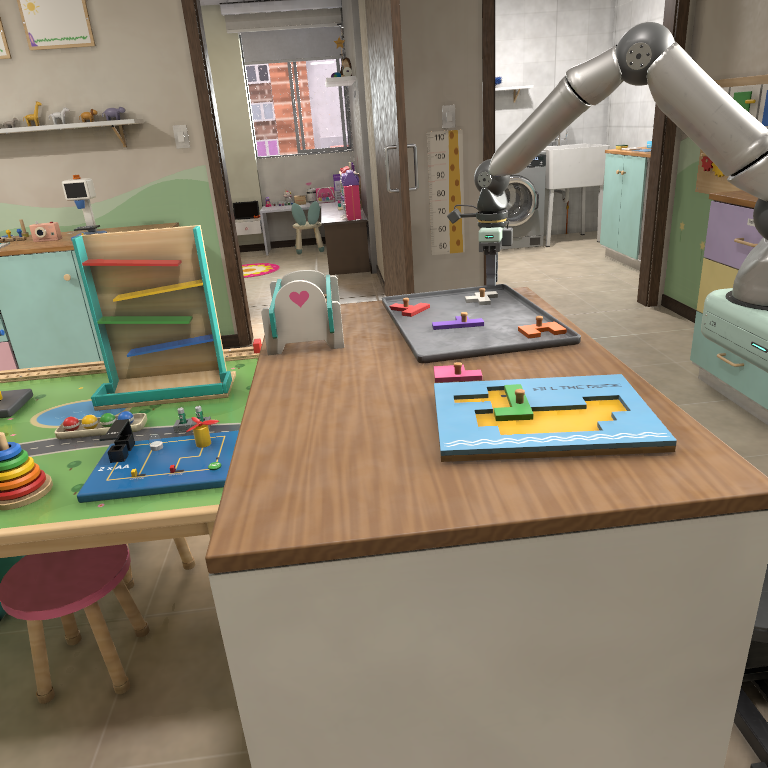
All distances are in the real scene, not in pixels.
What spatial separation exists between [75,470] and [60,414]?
342 mm

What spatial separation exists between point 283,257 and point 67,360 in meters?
3.321

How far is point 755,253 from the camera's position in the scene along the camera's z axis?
3.736 feet

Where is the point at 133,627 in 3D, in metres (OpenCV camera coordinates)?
(-0.658, 0.640, 1.632)

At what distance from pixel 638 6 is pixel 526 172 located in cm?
158.2

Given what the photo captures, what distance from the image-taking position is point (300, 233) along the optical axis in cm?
629.2

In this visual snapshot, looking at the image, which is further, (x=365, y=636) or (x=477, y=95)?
(x=477, y=95)

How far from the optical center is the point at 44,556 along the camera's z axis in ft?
4.927

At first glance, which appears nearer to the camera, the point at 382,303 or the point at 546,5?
the point at 382,303

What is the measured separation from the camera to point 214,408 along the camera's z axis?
5.085ft

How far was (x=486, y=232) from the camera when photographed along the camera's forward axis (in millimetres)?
1345

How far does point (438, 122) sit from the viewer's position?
3422 millimetres

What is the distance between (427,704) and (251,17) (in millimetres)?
6458

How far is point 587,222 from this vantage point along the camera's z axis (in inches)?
250.70

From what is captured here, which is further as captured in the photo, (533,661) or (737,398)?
(737,398)

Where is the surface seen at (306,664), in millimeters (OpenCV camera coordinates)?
(-96, 346, 766)

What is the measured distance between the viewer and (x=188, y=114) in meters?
3.291

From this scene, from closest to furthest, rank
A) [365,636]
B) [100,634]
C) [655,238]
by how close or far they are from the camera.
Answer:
[365,636], [100,634], [655,238]

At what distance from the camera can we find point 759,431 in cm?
241.2

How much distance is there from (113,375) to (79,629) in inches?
27.44

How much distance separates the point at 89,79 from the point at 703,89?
3.143m

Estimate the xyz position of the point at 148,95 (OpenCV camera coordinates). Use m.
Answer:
(-1.228, -1.505, 3.240)

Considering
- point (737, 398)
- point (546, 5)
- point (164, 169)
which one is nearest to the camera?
point (737, 398)
